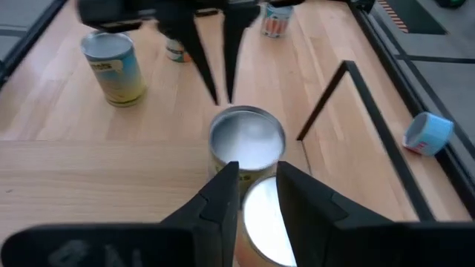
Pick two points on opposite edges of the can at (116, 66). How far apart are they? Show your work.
True size: about 6.2 cm
Endpoints: (95, 77), (135, 57)
Apparent size = sqrt((135 - 95)^2 + (77 - 57)^2) = 45 px
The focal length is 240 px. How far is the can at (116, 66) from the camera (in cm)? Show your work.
Depth = focal length * true size / apparent size = 240 * 6.2 / 45 = 33.1 cm
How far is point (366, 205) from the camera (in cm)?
33.0
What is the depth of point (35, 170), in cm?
27.1
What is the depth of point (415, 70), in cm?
194.9
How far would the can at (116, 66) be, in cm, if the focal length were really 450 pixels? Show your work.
Depth = focal length * true size / apparent size = 450 * 6.2 / 45 = 62.0 cm
